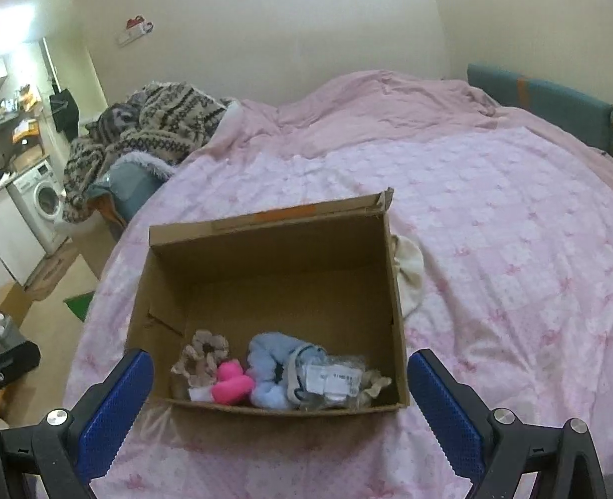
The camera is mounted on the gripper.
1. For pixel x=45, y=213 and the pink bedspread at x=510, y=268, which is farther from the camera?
I think pixel x=45, y=213.
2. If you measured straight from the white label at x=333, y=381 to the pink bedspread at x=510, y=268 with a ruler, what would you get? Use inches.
My estimate is 12.3 in.
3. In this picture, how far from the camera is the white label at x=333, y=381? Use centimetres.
Estimated at 27.1 cm.
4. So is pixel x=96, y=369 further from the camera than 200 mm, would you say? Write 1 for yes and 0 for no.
1
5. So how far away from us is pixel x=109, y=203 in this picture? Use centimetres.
The camera is 57.6 cm from pixel x=109, y=203.
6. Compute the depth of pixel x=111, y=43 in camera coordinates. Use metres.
I'd say 1.249 m.
